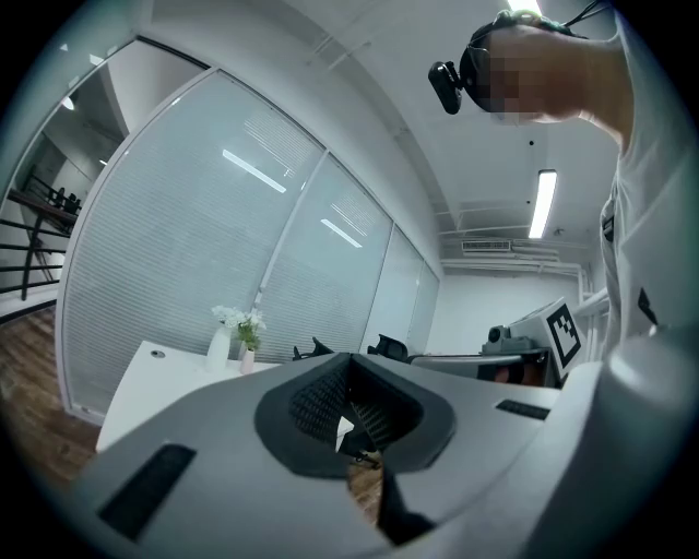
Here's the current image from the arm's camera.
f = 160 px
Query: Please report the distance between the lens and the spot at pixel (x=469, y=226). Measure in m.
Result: 2.66 meters
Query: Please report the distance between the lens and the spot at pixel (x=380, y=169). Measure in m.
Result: 1.65 meters
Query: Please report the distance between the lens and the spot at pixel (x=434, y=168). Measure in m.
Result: 1.97 meters
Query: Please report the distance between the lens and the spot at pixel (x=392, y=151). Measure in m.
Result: 1.82 meters
